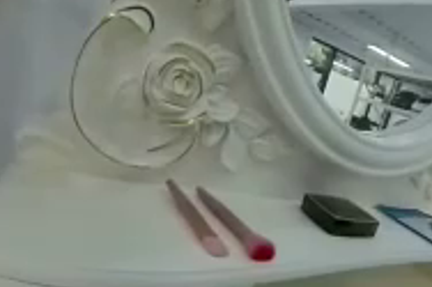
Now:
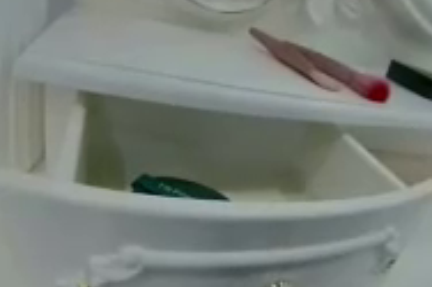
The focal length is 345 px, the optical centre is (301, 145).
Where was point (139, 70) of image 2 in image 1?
[48, 260]
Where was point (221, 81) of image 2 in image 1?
[114, 265]
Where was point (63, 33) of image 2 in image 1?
out of view
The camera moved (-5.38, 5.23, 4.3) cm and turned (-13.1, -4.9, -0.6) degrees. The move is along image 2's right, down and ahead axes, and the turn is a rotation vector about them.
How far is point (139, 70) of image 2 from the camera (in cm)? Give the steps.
Match in image 1: (48, 260)
Lens distortion: too large to triangulate
Estimated depth ≈ 13.2 cm
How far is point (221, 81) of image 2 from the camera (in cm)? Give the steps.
Match in image 1: (114, 265)
Lens distortion: too large to triangulate
Estimated depth ≈ 15.0 cm
